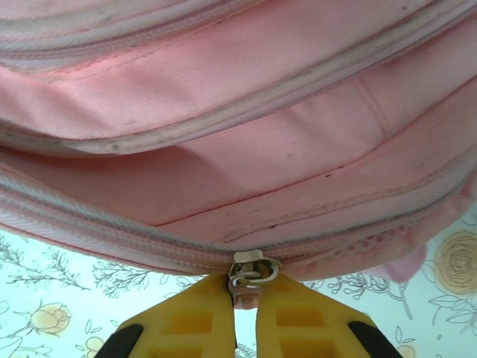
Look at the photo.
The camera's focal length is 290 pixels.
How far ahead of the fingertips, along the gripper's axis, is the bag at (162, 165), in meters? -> 0.038
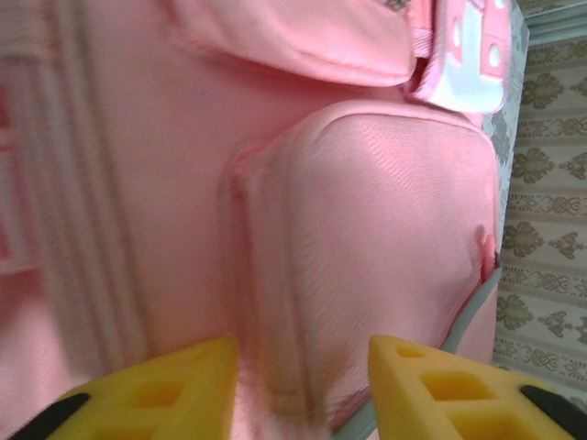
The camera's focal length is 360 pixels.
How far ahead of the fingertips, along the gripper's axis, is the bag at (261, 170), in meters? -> 0.020
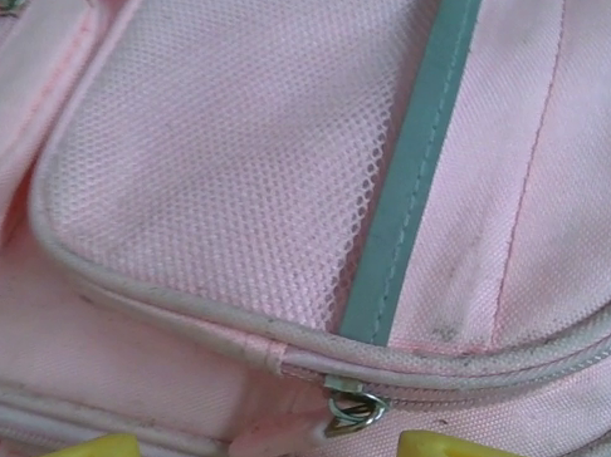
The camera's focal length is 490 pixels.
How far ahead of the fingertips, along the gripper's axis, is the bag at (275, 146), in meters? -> 0.044
